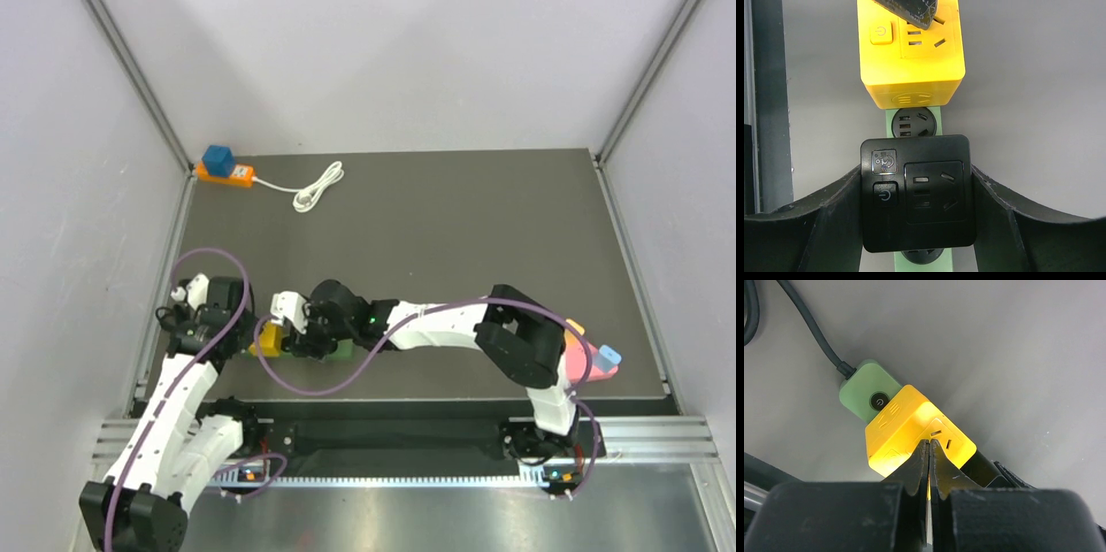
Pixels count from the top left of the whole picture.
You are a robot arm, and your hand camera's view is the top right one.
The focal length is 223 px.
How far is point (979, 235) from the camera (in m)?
0.112
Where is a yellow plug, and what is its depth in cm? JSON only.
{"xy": [911, 54], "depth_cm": 12.5}
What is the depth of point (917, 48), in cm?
12.5
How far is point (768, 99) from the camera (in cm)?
20.9
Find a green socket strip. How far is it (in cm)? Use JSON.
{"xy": [912, 121], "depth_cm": 17.5}
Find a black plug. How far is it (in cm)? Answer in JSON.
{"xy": [916, 192], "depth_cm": 11.3}
